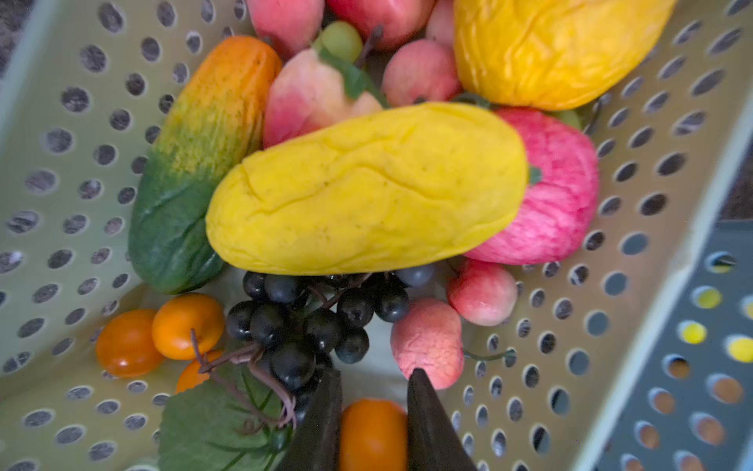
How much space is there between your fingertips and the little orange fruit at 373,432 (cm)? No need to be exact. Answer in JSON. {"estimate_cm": 2}
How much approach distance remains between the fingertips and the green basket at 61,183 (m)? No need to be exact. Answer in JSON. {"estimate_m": 0.04}
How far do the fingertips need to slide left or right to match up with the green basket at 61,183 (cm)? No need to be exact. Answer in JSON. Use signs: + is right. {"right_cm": -12}
